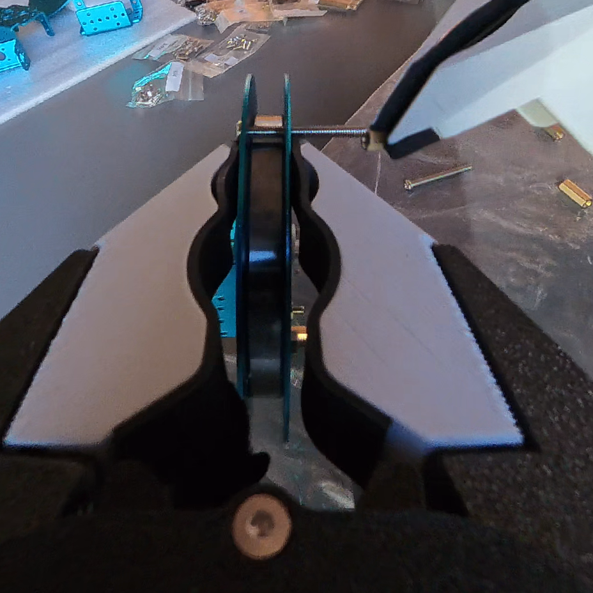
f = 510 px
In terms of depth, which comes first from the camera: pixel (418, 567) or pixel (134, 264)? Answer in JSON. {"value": "pixel (418, 567)"}
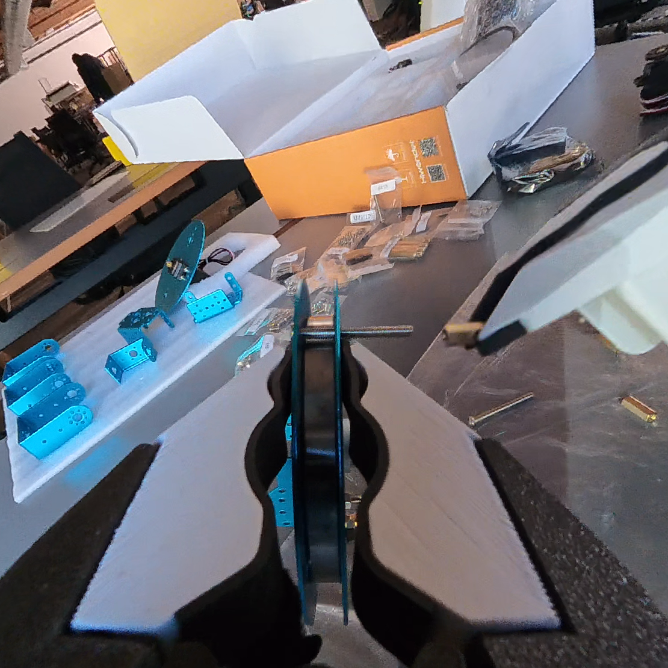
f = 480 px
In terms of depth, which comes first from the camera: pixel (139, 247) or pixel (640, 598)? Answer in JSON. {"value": "pixel (640, 598)"}
